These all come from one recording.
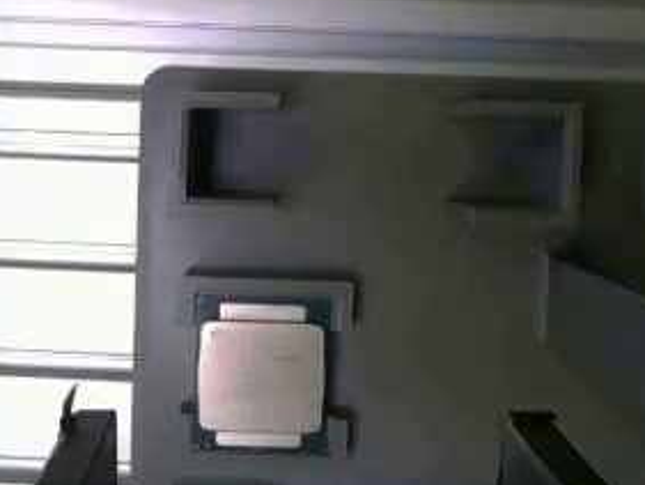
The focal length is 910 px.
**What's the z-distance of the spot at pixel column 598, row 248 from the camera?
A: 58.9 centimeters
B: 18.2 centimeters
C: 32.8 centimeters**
C

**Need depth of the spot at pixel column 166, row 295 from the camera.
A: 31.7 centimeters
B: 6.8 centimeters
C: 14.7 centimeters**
A

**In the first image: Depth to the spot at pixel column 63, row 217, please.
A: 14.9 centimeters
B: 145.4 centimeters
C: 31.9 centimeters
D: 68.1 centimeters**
C

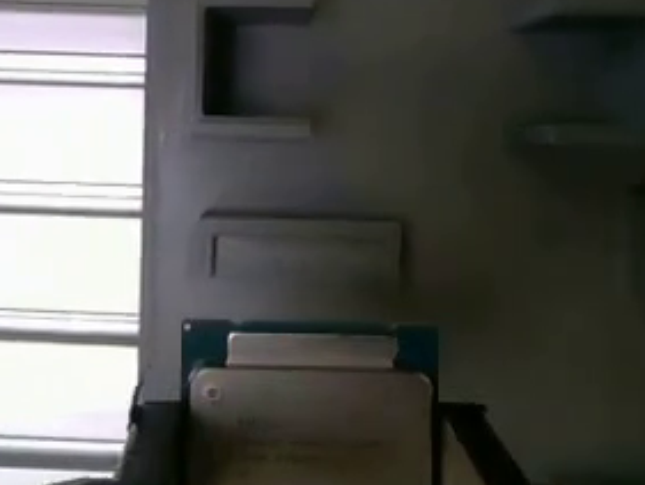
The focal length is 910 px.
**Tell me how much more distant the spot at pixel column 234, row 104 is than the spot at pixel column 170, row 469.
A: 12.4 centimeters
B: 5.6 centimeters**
A

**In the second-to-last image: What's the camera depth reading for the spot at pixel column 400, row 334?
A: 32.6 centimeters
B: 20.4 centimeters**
A

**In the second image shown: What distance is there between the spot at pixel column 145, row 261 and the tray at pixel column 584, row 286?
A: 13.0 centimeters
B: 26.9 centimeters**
A

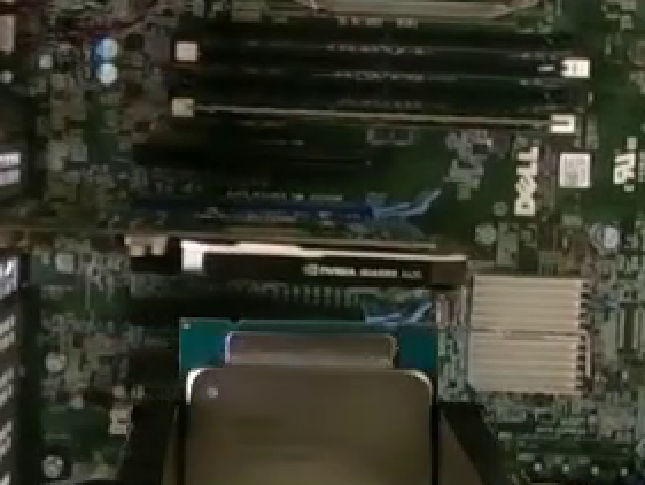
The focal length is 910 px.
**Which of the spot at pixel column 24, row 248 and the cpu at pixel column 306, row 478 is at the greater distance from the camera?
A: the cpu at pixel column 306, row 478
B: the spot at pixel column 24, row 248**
B

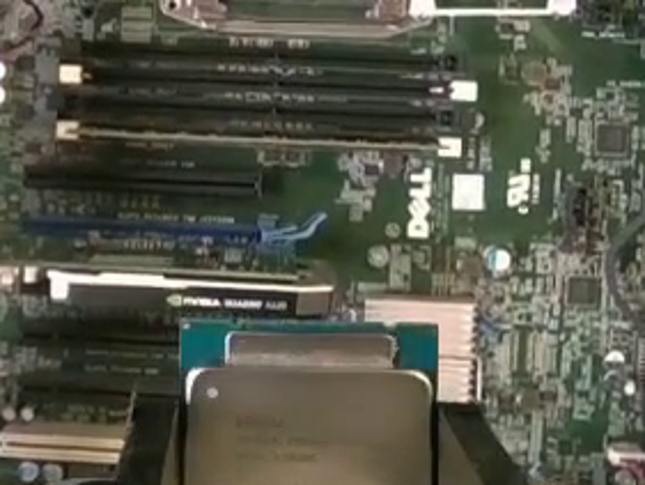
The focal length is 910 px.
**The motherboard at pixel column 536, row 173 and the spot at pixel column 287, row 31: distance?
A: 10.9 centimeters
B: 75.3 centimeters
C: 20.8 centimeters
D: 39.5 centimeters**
A

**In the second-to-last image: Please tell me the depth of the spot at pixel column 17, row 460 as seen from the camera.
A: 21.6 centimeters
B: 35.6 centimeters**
B

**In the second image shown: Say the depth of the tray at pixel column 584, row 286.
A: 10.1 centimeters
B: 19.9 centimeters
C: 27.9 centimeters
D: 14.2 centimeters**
C

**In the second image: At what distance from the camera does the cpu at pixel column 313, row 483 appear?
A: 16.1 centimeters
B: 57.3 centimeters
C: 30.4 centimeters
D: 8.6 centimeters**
A

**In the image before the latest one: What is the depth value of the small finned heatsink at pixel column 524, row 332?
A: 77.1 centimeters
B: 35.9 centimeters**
B

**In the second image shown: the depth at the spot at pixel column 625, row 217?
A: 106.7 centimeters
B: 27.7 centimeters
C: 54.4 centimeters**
B

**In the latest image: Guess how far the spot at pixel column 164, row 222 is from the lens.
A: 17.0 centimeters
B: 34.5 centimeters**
B

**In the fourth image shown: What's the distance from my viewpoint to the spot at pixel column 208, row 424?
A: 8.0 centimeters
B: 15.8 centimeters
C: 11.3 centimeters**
B

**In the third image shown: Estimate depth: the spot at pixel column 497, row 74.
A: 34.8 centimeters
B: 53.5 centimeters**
A

